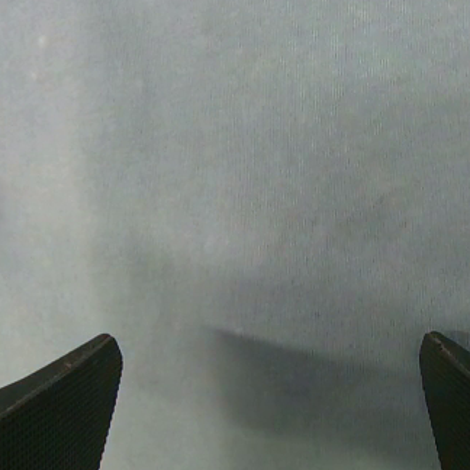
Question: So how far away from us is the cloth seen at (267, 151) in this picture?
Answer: 6.3 in.

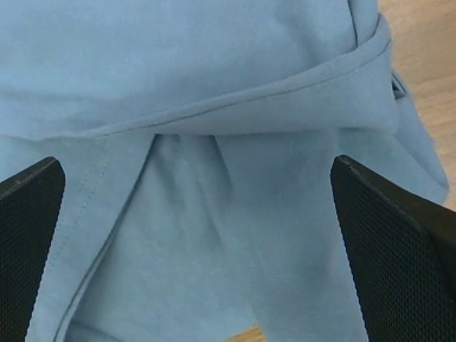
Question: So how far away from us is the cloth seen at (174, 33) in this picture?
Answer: 7.9 in.

